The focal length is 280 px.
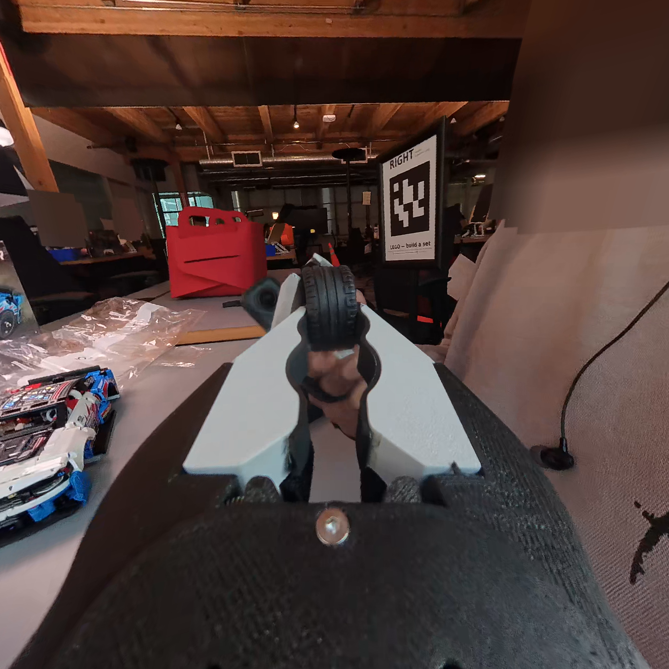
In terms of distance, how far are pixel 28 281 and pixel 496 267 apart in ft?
4.455

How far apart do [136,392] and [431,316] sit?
1.153m

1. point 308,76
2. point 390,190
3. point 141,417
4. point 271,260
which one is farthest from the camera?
point 308,76

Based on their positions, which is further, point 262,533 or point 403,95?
point 403,95

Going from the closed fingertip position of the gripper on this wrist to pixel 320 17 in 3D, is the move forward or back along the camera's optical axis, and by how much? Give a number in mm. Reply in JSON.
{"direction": "forward", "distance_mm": 2884}

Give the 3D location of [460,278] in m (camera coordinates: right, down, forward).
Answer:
(0.406, -0.179, 0.902)

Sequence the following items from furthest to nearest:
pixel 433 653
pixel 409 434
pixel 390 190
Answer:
pixel 390 190 > pixel 409 434 > pixel 433 653

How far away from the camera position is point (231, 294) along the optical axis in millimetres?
1064

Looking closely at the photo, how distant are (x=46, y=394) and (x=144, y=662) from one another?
460 mm

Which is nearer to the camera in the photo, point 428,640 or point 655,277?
point 428,640

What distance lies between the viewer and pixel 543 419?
187 millimetres

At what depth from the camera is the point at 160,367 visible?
0.570 m

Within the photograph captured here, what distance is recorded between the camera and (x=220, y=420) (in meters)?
0.074

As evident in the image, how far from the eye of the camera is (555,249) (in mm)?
221

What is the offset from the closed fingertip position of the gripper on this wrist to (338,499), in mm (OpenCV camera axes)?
(4, 174, 118)

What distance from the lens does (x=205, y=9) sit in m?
2.902

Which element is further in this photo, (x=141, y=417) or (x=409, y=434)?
(x=141, y=417)

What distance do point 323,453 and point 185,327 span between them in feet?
1.554

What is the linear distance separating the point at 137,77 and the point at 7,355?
4215 mm

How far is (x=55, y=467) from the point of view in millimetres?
268

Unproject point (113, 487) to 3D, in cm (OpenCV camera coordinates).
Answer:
(-4.7, 3.2, 5.9)

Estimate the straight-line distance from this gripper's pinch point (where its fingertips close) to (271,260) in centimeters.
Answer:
291.8

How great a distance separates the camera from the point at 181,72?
122.93 inches

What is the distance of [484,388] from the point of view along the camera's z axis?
236mm

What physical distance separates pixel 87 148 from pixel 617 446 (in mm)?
7400

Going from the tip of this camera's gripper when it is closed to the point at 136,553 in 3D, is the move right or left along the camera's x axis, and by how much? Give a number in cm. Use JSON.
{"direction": "left", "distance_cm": 3.5}

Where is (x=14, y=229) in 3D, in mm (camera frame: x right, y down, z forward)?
(-1133, -373, 993)
